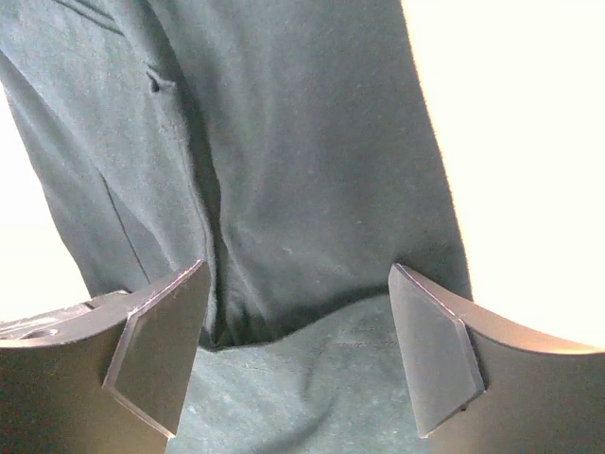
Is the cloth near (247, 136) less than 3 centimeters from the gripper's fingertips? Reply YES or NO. NO.
